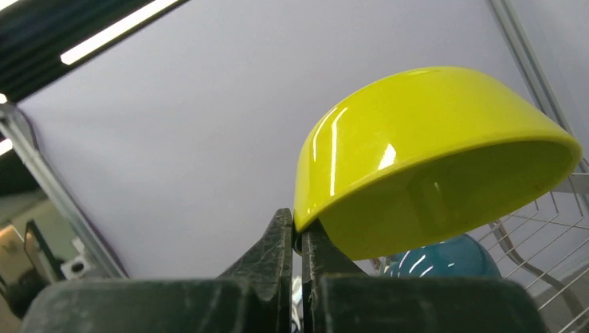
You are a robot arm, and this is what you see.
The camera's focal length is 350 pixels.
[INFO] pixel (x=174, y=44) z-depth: 71 cm.
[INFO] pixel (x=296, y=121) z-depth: 74 cm.
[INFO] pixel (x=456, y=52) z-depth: 74 cm.
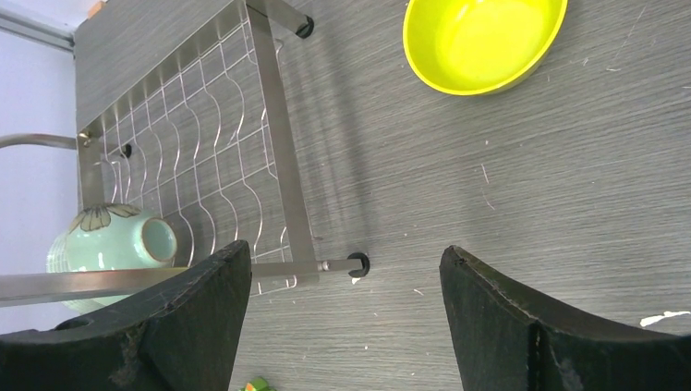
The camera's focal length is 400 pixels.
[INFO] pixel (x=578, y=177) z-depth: 28 cm.
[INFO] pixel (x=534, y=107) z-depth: 30 cm.
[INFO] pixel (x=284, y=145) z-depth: 34 cm.
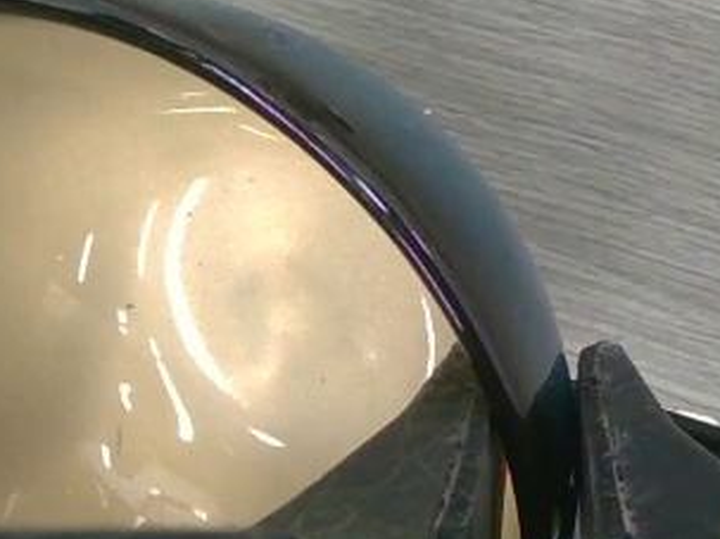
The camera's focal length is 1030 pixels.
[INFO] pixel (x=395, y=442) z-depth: 10 cm.
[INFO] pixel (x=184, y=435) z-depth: 19 cm.
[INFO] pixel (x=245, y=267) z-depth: 18 cm.
